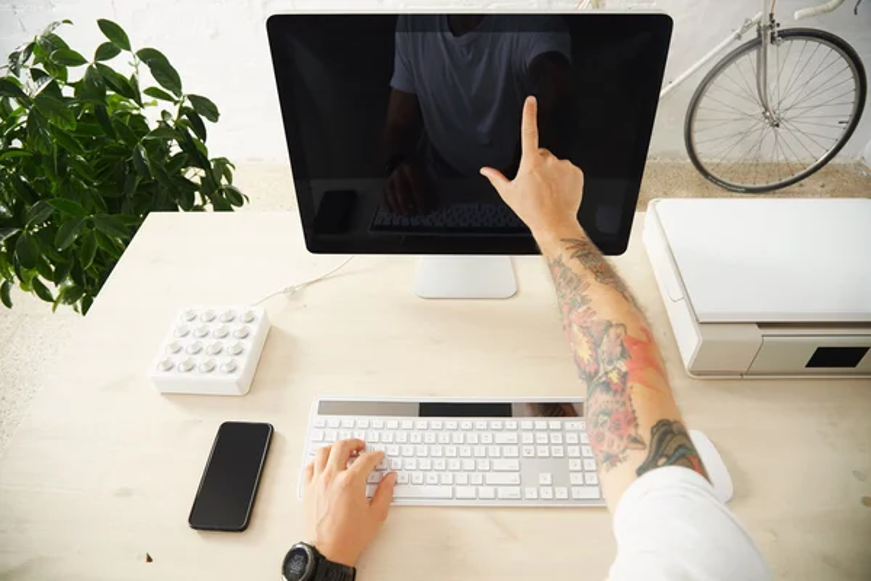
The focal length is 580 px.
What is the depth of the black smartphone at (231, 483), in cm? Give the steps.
Opposite edges: (246, 421), (215, 531)
Physical size across the view ≈ 15.4 cm
Size in pixels = √((246 − 215)² + (531 − 421)²) = 114 px
Depth = focal length × physical size ÷ size in pixels = 580 × 15.4 ÷ 114 = 78.4 cm
